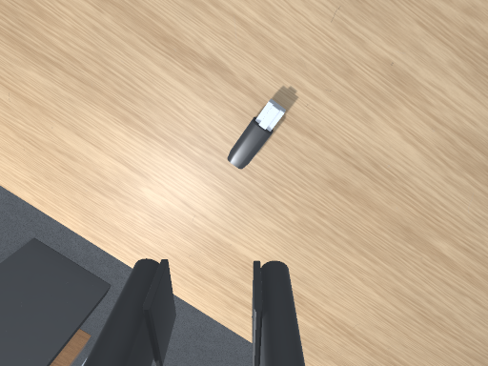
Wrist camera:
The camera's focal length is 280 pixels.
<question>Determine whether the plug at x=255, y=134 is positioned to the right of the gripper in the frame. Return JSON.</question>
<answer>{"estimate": true}</answer>
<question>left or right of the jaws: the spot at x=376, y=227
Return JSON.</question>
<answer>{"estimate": "right"}</answer>
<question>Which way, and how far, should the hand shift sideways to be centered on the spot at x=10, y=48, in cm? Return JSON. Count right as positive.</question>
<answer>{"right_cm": -16.1}</answer>
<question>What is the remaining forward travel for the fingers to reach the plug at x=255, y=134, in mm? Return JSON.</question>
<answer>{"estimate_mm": 109}</answer>
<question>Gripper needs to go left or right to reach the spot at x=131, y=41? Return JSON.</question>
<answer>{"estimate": "left"}</answer>
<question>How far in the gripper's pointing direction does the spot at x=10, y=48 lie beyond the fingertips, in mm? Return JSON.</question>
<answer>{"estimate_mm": 162}</answer>
